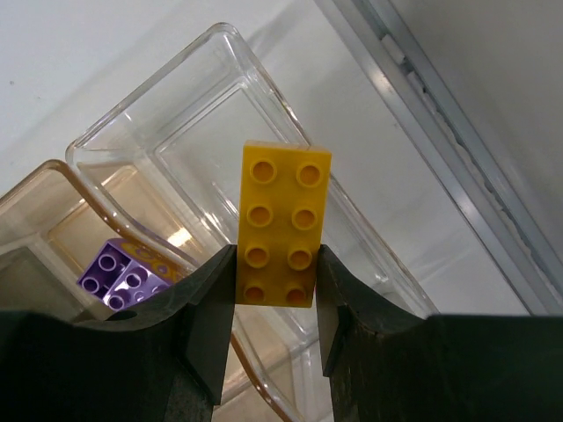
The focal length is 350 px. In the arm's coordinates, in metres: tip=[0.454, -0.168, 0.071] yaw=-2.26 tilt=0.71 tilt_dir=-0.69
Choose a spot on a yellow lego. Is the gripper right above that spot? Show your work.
Yellow lego: pixel (284, 184)
Going straight down, the gripper lands at: (275, 252)
Error right in the picture ≈ 0.004 m
Error up in the picture ≈ 0.032 m
Picture right, in the arm's axes = (cos(yaw), sin(yaw)) = (cos(-2.26), sin(-2.26)) = (-0.636, -0.772)
Picture up, in the arm's axes = (-sin(yaw), cos(yaw)) = (0.772, -0.636)
Move = error right × picture right + error up × picture up = 0.004 × (-0.636, -0.772) + 0.032 × (0.772, -0.636) = (0.022, -0.023) m
New position = tip + move = (0.454, -0.168) + (0.022, -0.023) = (0.476, -0.191) m
Length of the move = √(0.022² + (-0.023)²) = 0.032 m
Lined up (within 0.02 m)? 0.032 ≥ 0.02, so no
